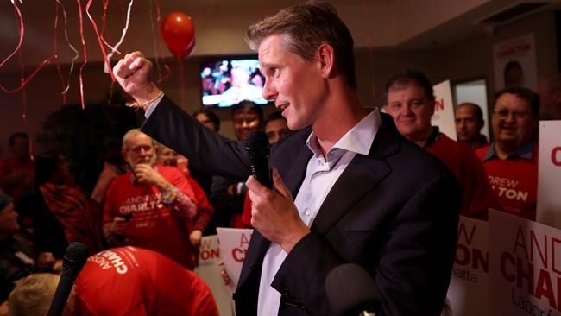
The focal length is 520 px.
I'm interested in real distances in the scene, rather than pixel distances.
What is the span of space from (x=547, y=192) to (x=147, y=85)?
57.0 inches

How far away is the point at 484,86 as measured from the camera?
888cm

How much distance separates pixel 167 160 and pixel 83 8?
318cm

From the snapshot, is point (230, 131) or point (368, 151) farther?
point (230, 131)

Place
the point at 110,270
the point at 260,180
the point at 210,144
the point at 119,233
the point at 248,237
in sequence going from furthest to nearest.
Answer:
the point at 119,233, the point at 248,237, the point at 110,270, the point at 210,144, the point at 260,180

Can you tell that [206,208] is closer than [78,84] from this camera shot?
Yes

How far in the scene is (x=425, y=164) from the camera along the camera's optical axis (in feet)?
3.64

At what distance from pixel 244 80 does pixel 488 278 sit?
6.59 meters

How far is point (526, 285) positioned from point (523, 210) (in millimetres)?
1008

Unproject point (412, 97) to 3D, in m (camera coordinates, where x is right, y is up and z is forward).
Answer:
(0.64, 0.30, 2.52)

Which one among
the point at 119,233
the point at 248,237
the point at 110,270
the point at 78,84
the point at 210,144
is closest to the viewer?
the point at 210,144

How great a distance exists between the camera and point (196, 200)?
3.54 meters

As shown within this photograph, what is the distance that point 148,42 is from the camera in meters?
7.30

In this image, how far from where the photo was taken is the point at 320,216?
3.75ft

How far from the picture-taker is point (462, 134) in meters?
4.48

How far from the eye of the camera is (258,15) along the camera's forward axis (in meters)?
7.73

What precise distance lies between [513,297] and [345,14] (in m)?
6.51

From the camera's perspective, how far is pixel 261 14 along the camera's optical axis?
7645 mm

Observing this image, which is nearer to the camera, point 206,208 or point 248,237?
point 248,237

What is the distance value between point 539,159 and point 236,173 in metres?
1.17

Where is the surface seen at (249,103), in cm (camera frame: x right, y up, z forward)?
(-22, 39, 368)

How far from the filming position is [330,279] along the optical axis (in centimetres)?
73

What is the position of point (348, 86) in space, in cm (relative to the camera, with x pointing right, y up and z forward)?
(16, 17, 123)
